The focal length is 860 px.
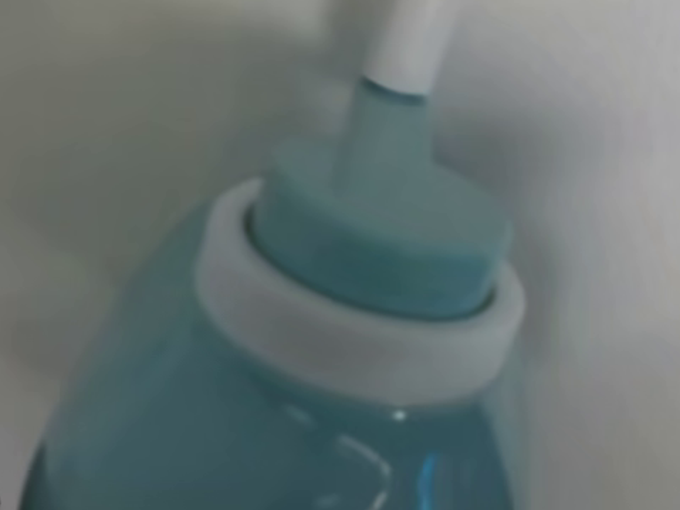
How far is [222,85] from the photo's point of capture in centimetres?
14.9

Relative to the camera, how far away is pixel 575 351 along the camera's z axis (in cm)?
16.4

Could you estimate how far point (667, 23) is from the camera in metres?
0.137

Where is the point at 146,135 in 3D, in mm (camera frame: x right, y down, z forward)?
(-34, -21, 154)

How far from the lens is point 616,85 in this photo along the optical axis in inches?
5.60

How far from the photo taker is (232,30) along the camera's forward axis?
14.5cm

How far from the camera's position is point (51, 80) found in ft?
0.498

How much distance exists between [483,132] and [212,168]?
0.159 ft

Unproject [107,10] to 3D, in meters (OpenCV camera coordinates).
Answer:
(-0.039, -0.041, 0.146)

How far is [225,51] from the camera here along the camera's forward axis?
5.77 inches

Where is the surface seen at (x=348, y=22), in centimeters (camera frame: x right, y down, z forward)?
(0.1, -3.8, 14.2)

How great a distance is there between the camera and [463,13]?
140 millimetres

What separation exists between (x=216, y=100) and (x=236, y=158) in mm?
11

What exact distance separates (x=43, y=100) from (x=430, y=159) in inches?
2.71

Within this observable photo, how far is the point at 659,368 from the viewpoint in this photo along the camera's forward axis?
16.3cm

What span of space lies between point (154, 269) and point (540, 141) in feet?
0.242

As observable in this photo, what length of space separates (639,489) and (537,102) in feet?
0.273

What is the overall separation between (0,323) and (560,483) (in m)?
0.117
